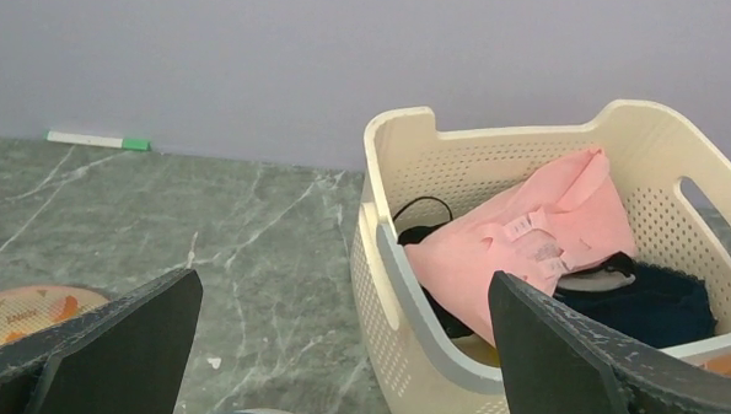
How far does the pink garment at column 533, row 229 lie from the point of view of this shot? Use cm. The distance between the lens and the pink garment at column 533, row 229 is 58.2 centimetres.
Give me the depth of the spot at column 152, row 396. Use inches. The camera is separated from the spot at column 152, row 396 by 4.7 inches.
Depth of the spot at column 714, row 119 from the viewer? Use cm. The range from the camera to the spot at column 714, row 119 is 66.2 centimetres.
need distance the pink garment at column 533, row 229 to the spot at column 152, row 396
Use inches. A string stretched from the pink garment at column 533, row 229 to the spot at column 152, row 396 would measure 20.4 inches.
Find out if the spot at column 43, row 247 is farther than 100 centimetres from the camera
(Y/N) N
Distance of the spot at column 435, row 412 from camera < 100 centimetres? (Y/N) Y
